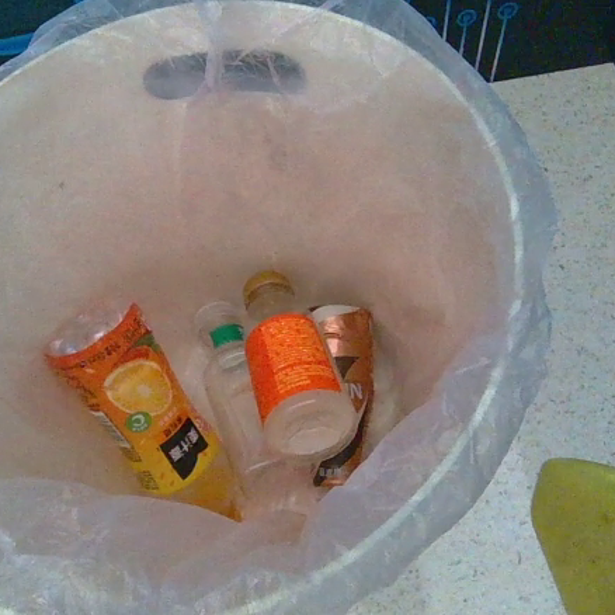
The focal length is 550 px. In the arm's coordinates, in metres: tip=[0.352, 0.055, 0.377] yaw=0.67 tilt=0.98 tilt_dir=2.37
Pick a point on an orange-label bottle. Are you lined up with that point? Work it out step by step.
Orange-label bottle: at (124, 377)
Going straight down, the gripper lands at: (307, 527)
Offset right in the image ≈ -0.118 m
Offset up in the image ≈ 0.096 m
Image right, in the arm's axes = (cos(yaw), sin(yaw)) = (cos(0.67), sin(0.67)) = (0.784, 0.621)
Image up, in the arm's axes = (-sin(yaw), cos(yaw)) = (-0.621, 0.784)
Move = offset right × image right + offset up × image up = -0.118 × (0.784, 0.621) + 0.096 × (-0.621, 0.784) = (-0.152, 0.002) m
Target = tip + move = (0.352, 0.055) + (-0.152, 0.002) = (0.200, 0.057) m
Length of the move = √((-0.152)² + 0.002²) = 0.152 m
Lined up (within 0.02 m)? 0.152 ≥ 0.02, so no
